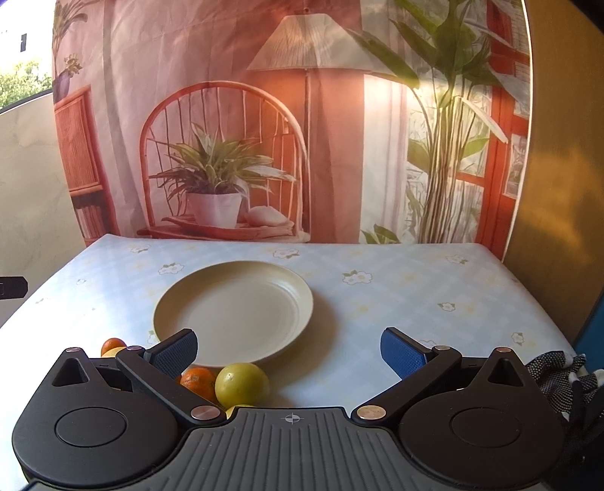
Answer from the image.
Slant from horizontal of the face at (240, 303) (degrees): 4 degrees
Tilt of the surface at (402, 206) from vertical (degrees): 3 degrees
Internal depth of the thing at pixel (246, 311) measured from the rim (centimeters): 2.2 cm
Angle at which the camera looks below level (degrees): 27 degrees
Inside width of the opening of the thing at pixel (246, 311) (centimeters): 18.0 cm
